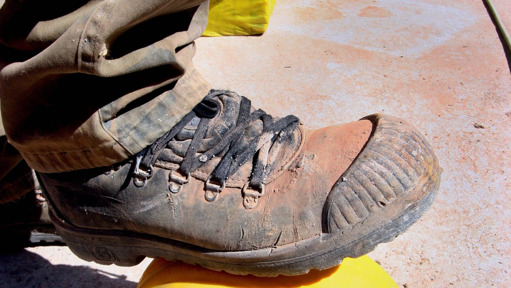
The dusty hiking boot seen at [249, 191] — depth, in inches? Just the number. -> 16.8
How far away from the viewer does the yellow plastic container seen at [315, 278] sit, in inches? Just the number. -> 17.7
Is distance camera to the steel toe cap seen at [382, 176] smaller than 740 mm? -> Yes
